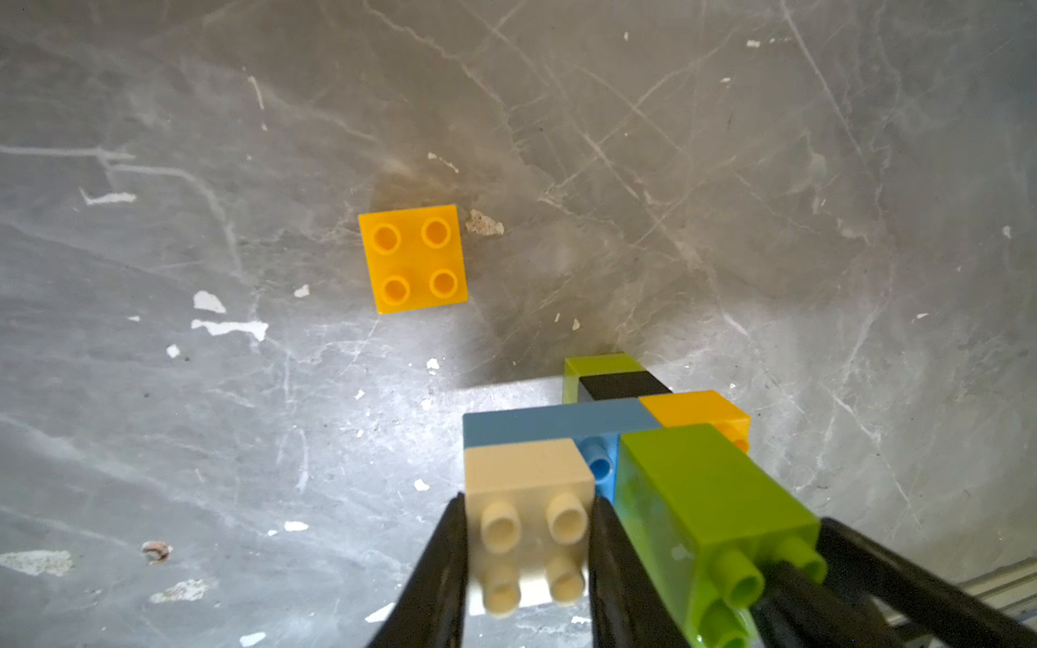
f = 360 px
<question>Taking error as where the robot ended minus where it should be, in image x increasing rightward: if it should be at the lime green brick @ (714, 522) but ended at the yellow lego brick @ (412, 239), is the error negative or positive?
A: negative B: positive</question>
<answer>A</answer>
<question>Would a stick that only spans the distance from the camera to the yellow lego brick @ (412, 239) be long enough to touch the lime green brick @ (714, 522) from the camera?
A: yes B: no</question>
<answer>A</answer>
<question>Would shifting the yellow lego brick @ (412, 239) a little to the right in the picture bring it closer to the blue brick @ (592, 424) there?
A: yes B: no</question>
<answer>A</answer>
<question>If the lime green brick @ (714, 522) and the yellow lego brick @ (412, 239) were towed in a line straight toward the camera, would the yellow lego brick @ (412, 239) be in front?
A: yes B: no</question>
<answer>B</answer>
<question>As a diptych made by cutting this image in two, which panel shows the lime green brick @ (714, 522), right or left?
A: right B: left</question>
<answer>A</answer>
